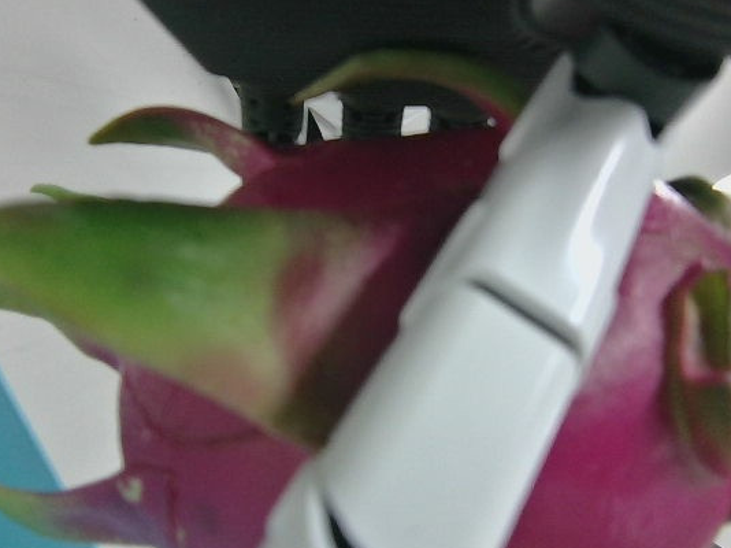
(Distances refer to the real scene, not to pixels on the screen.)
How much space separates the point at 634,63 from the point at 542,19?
0.012m

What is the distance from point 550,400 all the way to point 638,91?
0.037 metres

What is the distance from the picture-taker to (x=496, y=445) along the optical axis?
0.058 m

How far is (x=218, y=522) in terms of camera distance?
97 millimetres

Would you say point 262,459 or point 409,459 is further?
point 262,459

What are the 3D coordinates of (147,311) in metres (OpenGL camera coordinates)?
(-0.027, -0.005, -0.081)

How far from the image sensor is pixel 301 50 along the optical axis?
9.3cm

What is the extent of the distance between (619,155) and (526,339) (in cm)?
2.4

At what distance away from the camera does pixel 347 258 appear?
8.2 centimetres

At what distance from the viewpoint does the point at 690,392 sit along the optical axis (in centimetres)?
8.2

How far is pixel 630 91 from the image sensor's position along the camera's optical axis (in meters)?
0.071

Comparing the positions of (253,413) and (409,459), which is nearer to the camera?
(409,459)

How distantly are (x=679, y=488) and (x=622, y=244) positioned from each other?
0.037 metres

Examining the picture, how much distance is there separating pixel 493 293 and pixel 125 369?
6.9cm

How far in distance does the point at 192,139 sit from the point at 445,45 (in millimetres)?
63

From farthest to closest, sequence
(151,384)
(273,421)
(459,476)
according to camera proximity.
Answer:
(151,384) → (273,421) → (459,476)

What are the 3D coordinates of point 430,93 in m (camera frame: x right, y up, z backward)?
(0.010, 0.029, -0.100)

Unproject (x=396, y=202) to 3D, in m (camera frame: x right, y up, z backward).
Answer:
(0.005, 0.011, -0.092)

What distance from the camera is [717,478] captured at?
0.275 feet

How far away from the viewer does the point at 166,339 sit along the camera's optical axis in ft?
0.262

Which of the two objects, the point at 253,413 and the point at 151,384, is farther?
the point at 151,384

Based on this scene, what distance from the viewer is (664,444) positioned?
3.23 inches

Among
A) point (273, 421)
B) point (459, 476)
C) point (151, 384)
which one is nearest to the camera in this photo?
point (459, 476)
